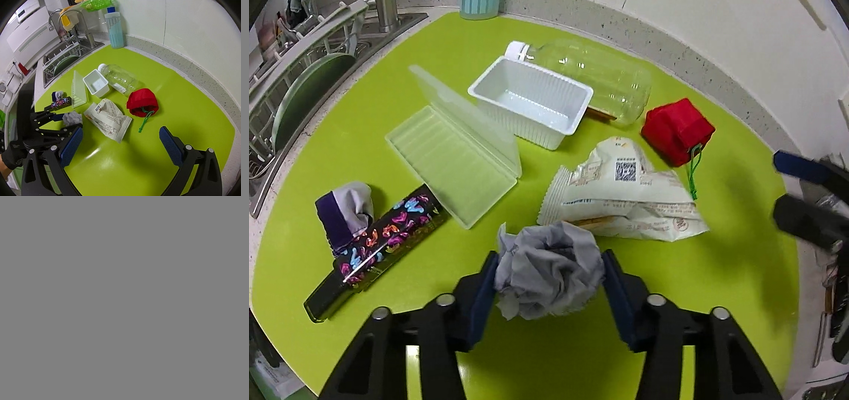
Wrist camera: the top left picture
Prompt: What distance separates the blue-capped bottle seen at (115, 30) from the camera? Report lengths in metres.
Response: Its depth is about 0.300 m.

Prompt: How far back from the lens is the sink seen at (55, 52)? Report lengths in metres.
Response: The camera is 0.730 m from the sink seen at (55, 52).

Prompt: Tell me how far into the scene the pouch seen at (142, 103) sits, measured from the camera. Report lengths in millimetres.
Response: About 175 mm.

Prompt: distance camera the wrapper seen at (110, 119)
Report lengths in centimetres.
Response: Maybe 18.4 cm.

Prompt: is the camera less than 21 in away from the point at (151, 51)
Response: yes

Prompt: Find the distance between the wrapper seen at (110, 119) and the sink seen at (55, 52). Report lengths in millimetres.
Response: About 1078 mm apart.

